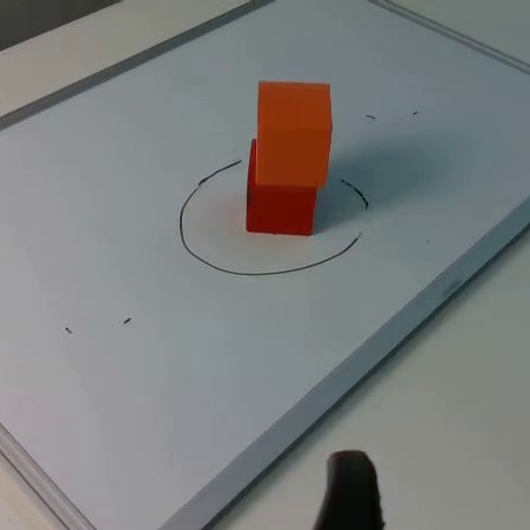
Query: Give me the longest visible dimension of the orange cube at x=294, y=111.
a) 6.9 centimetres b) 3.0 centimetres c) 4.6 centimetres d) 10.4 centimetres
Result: a
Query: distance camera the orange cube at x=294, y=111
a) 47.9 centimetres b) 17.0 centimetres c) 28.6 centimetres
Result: a
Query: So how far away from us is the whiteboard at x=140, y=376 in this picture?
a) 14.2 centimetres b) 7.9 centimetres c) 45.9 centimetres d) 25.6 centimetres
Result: c
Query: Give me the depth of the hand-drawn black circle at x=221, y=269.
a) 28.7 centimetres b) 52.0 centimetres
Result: b
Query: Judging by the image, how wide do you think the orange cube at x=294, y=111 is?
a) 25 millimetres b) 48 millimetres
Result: b
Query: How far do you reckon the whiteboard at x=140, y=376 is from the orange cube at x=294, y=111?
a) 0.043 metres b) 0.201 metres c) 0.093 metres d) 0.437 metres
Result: b
